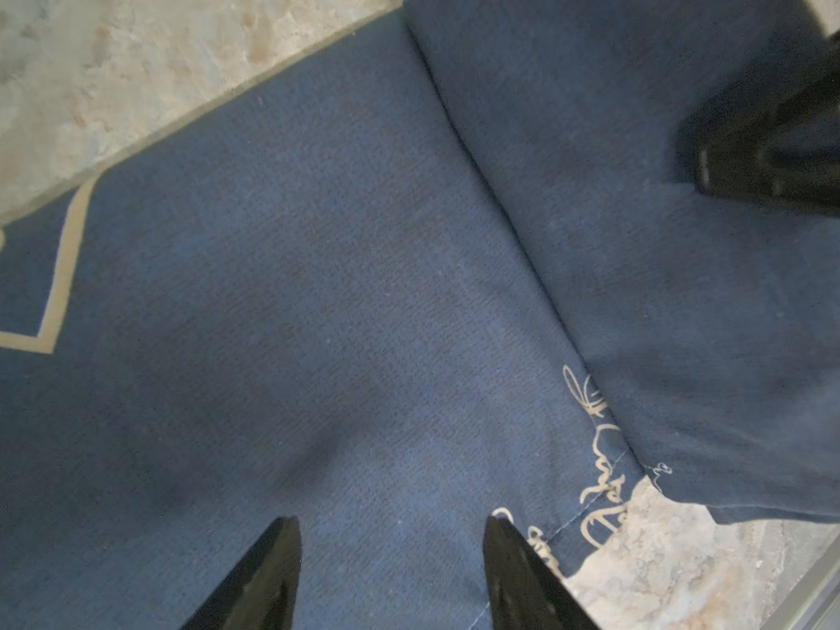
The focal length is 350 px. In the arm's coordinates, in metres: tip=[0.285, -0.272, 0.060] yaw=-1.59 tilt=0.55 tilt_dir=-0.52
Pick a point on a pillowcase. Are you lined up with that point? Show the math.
Pillowcase: at (340, 327)
Where the gripper would land: (366, 460)
Offset right in the picture ≈ -0.011 m
Offset up in the picture ≈ 0.049 m
Picture right, in the arm's axes = (cos(yaw), sin(yaw)) = (cos(-1.59), sin(-1.59)) = (-0.019, -1.000)
Picture up, in the arm's axes = (-sin(yaw), cos(yaw)) = (1.000, -0.019)
Move = offset right × picture right + offset up × picture up = -0.011 × (-0.019, -1.000) + 0.049 × (1.000, -0.019) = (0.049, 0.010) m
New position = tip + move = (0.285, -0.272) + (0.049, 0.010) = (0.334, -0.262) m
Length of the move = √(0.049² + 0.010²) = 0.050 m
Lined up (within 0.02 m)? 0.050 ≥ 0.02, so no
